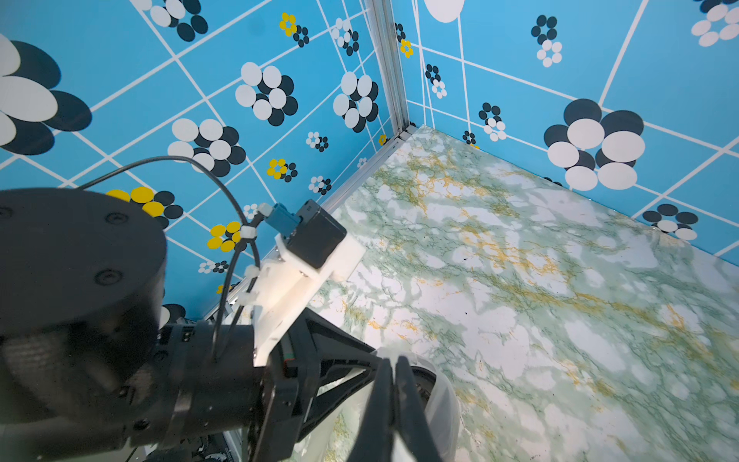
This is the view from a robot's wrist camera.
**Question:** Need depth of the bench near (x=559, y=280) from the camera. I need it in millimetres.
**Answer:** The z-distance from the camera to the bench near (x=559, y=280) is 458mm.

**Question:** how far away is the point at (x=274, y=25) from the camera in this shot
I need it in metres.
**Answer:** From the viewpoint of this photo, the point at (x=274, y=25) is 0.427m away.

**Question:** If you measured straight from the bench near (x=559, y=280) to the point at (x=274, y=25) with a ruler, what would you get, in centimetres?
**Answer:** As the crow flies, the bench near (x=559, y=280) to the point at (x=274, y=25) is 63.6cm.

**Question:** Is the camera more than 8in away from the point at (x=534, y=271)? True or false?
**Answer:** true

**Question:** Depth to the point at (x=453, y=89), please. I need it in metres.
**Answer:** The distance between the lens and the point at (x=453, y=89) is 0.564m.

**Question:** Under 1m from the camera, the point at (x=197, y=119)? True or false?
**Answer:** true

